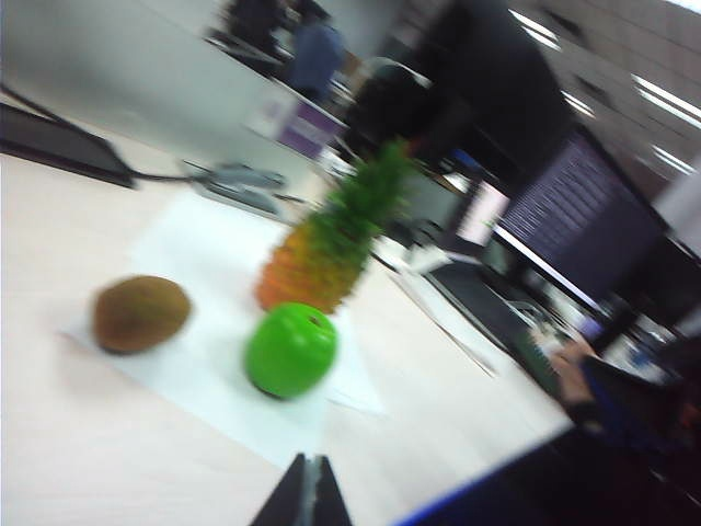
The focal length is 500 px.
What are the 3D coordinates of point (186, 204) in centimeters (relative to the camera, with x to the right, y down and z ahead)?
(-21.5, -7.4, 61.9)

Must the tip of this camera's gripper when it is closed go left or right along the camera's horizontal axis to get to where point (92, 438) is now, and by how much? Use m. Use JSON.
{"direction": "left", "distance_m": 0.145}

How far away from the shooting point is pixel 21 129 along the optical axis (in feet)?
1.653

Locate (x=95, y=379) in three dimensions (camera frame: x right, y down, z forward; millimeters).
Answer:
(-170, 74, 322)

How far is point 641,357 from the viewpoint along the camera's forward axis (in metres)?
1.625

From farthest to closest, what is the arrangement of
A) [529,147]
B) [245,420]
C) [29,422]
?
[529,147], [245,420], [29,422]

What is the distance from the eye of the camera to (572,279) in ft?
5.095

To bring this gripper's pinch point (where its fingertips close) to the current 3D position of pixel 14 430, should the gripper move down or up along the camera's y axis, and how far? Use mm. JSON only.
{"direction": "down", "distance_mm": 50}

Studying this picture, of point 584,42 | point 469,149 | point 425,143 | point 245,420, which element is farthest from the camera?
point 584,42

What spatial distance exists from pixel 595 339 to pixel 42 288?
1.497 m

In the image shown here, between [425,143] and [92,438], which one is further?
[425,143]

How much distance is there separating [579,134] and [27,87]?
1.161 m

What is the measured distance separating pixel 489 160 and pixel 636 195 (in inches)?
17.01

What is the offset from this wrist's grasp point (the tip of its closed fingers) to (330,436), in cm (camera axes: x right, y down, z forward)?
(-1.6, 10.9, 32.9)

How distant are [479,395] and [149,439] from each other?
51.9 centimetres

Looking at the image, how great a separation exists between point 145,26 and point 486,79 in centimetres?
87.5

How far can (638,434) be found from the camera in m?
0.404

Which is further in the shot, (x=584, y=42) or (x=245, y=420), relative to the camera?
(x=584, y=42)

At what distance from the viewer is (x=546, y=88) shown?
140.3cm

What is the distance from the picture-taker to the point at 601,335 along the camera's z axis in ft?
4.918

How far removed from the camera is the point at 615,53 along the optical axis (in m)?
5.021

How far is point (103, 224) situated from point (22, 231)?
83mm

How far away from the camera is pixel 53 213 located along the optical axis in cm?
43.6

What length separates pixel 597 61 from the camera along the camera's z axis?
209.08 inches

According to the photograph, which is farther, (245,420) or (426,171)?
(426,171)

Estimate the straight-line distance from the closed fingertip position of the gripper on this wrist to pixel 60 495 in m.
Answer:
0.225

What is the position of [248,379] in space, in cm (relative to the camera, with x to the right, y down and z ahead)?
(-9.3, 9.6, 41.5)
